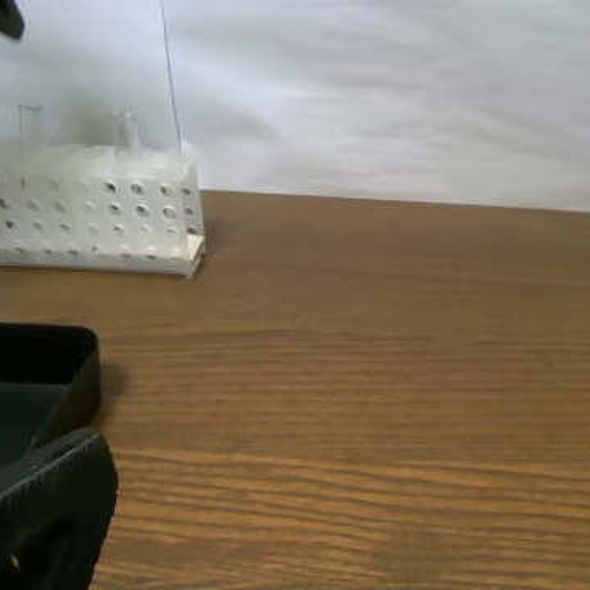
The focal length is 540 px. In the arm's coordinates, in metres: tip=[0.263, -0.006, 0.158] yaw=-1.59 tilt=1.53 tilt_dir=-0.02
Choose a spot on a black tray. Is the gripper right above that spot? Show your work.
Black tray: at (22, 395)
Where the gripper would land: below the image
Error right in the image ≈ -0.214 m
Error up in the image ≈ 0.182 m
Image right, in the arm's axes = (cos(yaw), sin(yaw)) = (cos(-1.59), sin(-1.59)) = (-0.019, -1.000)
Image up, in the arm's axes = (-sin(yaw), cos(yaw)) = (1.000, -0.019)
Move = error right × image right + error up × image up = -0.214 × (-0.019, -1.000) + 0.182 × (1.000, -0.019) = (0.186, 0.211) m
New position = tip + move = (0.263, -0.006) + (0.186, 0.211) = (0.449, 0.205) m
Length of the move = √(0.186² + 0.211²) = 0.281 m
Lined up (within 0.02 m)? 0.281 ≥ 0.02, so no
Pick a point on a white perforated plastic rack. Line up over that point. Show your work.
White perforated plastic rack: at (72, 205)
Where the gripper would land: below the image
Error right in the image ≈ -0.244 m
Error up in the image ≈ 0.336 m
Image right, in the arm's axes = (cos(yaw), sin(yaw)) = (cos(-1.59), sin(-1.59)) = (-0.019, -1.000)
Image up, in the arm's axes = (-sin(yaw), cos(yaw)) = (1.000, -0.019)
Move = error right × image right + error up × image up = -0.244 × (-0.019, -1.000) + 0.336 × (1.000, -0.019) = (0.341, 0.238) m
New position = tip + move = (0.263, -0.006) + (0.341, 0.238) = (0.604, 0.232) m
Length of the move = √(0.341² + 0.238²) = 0.416 m
Lined up already (within 0.02 m)? 0.416 ≥ 0.02, so no
